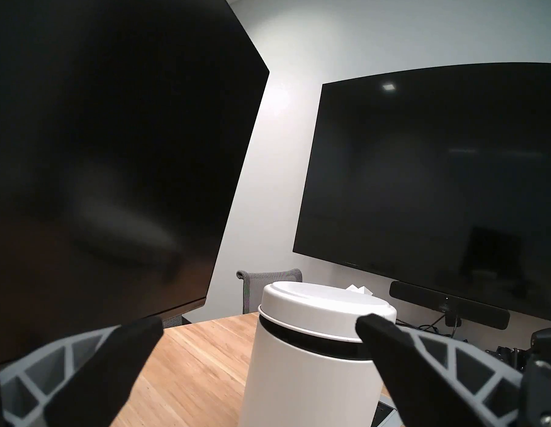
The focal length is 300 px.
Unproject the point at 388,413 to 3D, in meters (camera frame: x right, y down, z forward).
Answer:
(0.244, 0.417, 0.559)

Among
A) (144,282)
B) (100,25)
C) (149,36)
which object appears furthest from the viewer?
(144,282)

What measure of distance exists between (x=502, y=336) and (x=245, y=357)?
1.062 meters

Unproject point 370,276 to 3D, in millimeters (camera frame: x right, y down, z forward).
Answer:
(473, 301, 1432)

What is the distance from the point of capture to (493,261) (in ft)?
3.392

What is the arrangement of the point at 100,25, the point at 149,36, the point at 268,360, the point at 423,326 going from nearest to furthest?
the point at 100,25 < the point at 149,36 < the point at 268,360 < the point at 423,326

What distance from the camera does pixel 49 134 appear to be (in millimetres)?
165

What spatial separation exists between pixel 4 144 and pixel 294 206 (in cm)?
168.7

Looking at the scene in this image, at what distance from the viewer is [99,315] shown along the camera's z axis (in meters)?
0.236

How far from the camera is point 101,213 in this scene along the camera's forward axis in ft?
0.714

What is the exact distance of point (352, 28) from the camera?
1.719 metres

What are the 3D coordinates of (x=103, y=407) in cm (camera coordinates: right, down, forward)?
(-4.7, 5.3, 6.9)

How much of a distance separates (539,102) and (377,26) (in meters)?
0.981

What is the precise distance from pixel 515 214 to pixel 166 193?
1.222 meters

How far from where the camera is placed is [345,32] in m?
1.744

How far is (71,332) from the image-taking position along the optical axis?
0.210 metres

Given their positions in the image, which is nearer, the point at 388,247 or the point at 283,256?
the point at 388,247

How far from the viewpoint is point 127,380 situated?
8.1cm

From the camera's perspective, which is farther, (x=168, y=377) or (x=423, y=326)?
(x=423, y=326)

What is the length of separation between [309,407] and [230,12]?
1.369 ft

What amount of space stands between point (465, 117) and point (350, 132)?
514mm

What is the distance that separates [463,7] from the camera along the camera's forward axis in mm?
1307

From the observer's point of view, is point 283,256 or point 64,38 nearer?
point 64,38
